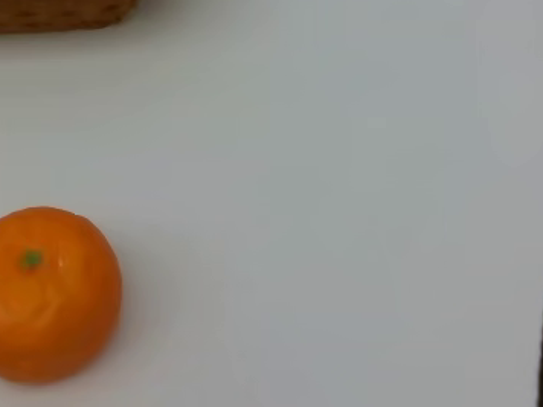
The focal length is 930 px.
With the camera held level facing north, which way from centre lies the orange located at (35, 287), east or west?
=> west
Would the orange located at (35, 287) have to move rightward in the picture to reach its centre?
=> yes
